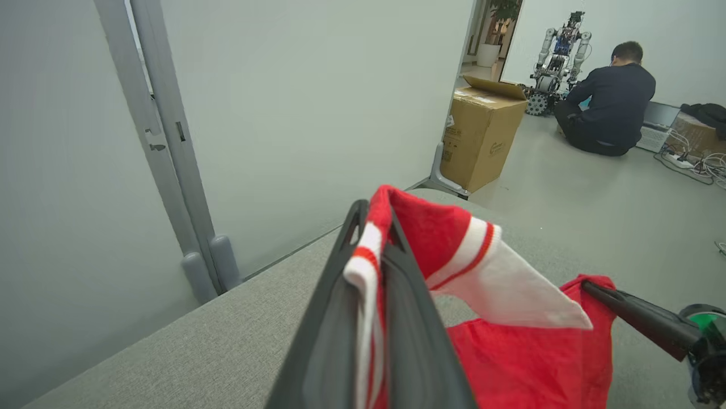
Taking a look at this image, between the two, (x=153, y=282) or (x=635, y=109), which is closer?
(x=153, y=282)

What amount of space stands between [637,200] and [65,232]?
1.849 metres

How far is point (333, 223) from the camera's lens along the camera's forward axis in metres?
0.778

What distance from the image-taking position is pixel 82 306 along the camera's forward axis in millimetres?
404

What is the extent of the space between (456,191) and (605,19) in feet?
6.825

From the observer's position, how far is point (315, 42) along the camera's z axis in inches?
20.15

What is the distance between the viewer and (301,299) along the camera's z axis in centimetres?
30.7

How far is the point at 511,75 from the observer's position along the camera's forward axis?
2481 mm

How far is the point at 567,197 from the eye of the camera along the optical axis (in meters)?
1.175

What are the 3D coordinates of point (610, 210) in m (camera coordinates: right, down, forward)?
(1.024, 0.060, 1.111)

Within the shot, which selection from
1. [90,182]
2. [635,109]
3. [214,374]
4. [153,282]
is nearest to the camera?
[214,374]

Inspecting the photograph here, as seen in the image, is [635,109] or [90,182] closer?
[90,182]

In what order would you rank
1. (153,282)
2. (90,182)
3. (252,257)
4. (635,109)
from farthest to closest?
(635,109) > (252,257) > (153,282) > (90,182)

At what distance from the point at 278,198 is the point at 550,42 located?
261.1 cm

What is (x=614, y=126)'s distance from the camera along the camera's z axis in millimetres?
1508

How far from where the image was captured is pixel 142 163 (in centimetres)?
39.2

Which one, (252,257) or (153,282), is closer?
(153,282)

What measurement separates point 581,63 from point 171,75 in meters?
2.740

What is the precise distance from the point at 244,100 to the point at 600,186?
157.4cm

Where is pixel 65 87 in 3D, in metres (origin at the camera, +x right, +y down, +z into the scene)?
(-0.338, -0.123, 0.295)

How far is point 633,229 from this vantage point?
1.006 meters

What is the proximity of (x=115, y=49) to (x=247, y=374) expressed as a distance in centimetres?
38.5

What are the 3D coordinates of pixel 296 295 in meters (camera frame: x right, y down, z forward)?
(-0.074, 0.112, 0.312)
